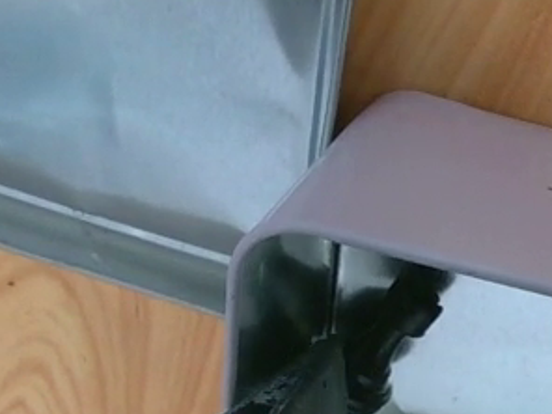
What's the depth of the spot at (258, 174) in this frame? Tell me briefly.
It's roughly 16.3 cm from the lens.
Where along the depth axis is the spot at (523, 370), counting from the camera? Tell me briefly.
The camera is 15.8 cm from the spot at (523, 370).
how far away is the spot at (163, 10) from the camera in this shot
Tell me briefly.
I'd say 15.5 cm.
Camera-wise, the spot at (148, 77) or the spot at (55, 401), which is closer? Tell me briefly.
The closer one is the spot at (148, 77).
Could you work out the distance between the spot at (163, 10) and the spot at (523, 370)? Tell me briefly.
9.7 cm or so.
